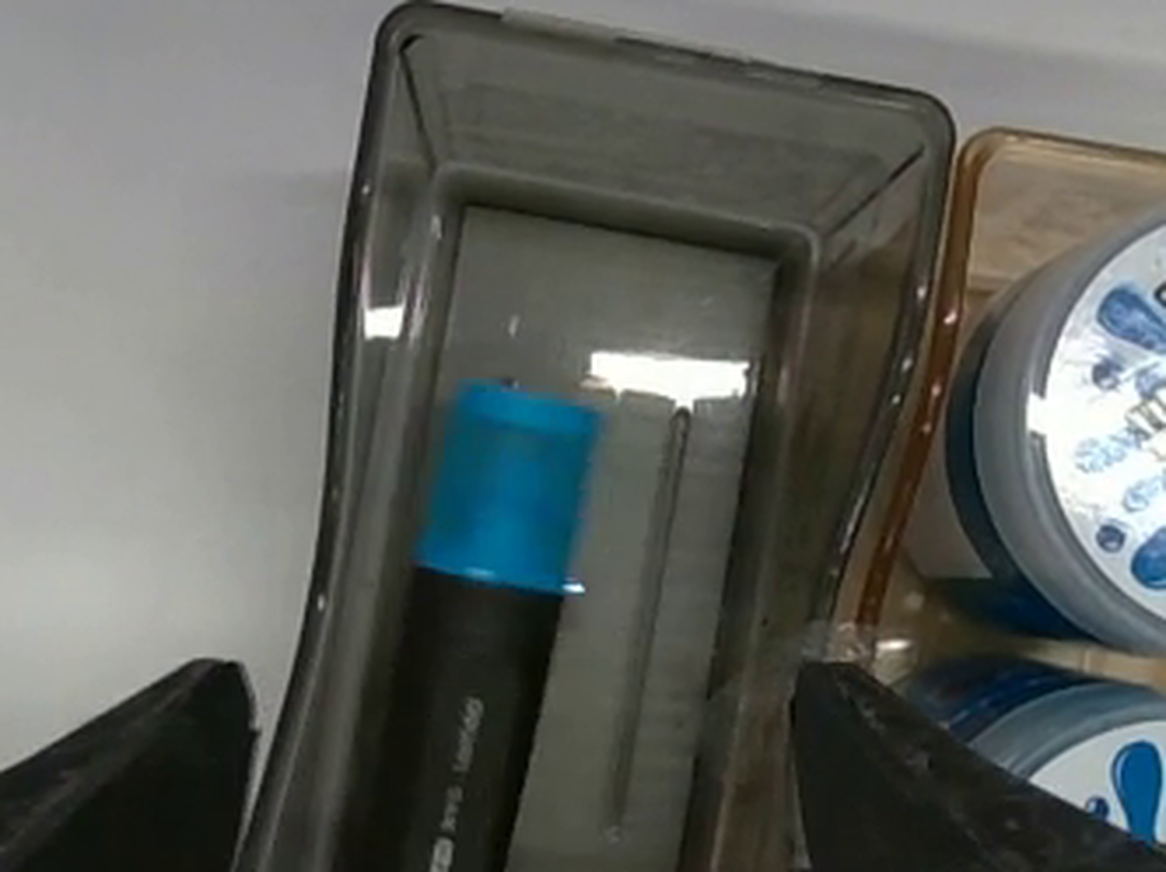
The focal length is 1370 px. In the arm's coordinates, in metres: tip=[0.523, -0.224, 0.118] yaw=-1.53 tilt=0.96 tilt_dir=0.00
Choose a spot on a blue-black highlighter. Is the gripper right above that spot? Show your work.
Blue-black highlighter: at (491, 572)
Where the gripper would land: (505, 669)
Error right in the picture ≈ -0.001 m
Error up in the picture ≈ 0.016 m
Picture right, in the arm's axes = (cos(yaw), sin(yaw)) = (cos(-1.53), sin(-1.53)) = (0.041, -0.999)
Picture up, in the arm's axes = (-sin(yaw), cos(yaw)) = (0.999, 0.041)
Move = error right × picture right + error up × picture up = -0.001 × (0.041, -0.999) + 0.016 × (0.999, 0.041) = (0.016, 0.002) m
Target = tip + move = (0.523, -0.224) + (0.016, 0.002) = (0.539, -0.222) m
Distance to move = √(0.016² + 0.002²) = 0.016 m
Lined up (within 0.02 m)? 0.016 < 0.02, so yes
